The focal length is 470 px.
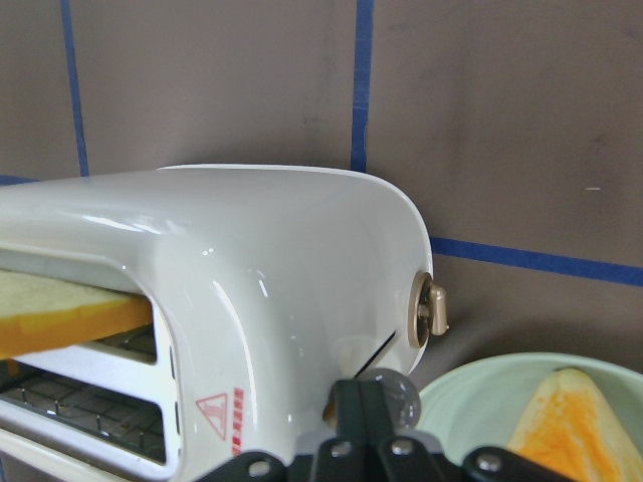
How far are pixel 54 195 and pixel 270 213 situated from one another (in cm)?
9.1

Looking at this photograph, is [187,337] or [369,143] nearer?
[187,337]

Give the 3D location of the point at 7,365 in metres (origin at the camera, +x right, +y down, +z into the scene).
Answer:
(-0.164, 0.064, 0.241)

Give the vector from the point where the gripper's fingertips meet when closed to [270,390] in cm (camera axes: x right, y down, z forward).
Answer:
(-2.8, -1.4, -2.2)

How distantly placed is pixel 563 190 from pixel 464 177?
0.049m

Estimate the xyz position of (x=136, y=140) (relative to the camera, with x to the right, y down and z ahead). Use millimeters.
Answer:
(-141, -77, 351)

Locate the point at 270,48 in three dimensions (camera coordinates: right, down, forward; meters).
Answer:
(-0.032, -0.119, 0.285)

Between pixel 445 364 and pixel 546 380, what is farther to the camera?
pixel 445 364

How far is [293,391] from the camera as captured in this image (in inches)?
5.46

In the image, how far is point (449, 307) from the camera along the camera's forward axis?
280 mm

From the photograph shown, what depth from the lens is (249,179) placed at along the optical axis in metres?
0.224

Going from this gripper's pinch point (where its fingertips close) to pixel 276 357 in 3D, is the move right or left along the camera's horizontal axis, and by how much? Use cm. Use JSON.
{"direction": "left", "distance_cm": 2.6}

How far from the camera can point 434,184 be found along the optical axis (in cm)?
26.4

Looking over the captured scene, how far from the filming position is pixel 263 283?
0.140 m

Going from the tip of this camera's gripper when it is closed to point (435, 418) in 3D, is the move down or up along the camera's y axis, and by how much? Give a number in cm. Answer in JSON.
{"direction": "down", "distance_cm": 5.3}

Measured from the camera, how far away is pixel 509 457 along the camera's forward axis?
0.350 feet

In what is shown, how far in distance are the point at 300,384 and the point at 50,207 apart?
0.385ft

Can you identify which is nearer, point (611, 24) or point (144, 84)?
point (611, 24)

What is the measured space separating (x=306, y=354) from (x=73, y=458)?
0.418 ft

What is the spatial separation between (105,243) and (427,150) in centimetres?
17.5

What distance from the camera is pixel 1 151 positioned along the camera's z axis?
1.398 ft

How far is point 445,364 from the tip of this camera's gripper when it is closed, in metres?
0.147

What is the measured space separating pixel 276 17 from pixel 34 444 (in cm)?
25.6

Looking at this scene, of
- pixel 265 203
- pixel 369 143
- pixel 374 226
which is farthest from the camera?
pixel 369 143

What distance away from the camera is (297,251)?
0.159 meters

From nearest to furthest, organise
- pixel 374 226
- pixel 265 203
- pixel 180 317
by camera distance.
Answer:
pixel 180 317, pixel 265 203, pixel 374 226

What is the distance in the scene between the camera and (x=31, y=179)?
1.369ft
